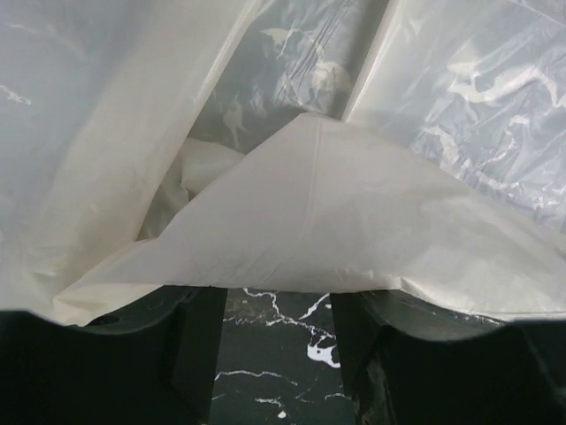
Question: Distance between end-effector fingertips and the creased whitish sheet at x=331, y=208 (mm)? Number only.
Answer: 38

